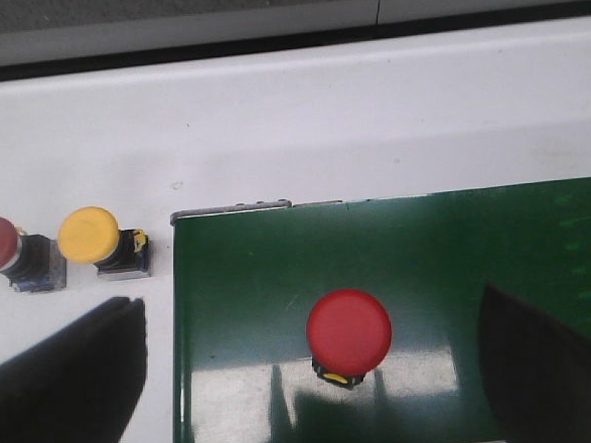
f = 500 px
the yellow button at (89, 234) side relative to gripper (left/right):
Left.
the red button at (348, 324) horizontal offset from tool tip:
Right: 1.8 centimeters.
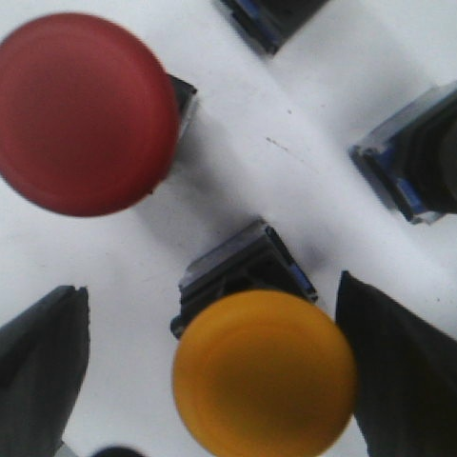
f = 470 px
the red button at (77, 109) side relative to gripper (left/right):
Left.
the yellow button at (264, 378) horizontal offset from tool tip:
Right: 1.0 centimeters.
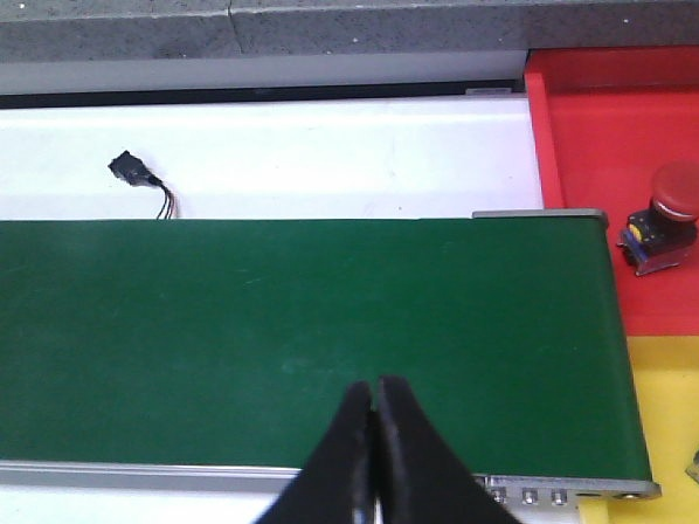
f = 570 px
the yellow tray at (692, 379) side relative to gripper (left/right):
Right.
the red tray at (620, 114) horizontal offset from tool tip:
Right: 19.5 centimeters.
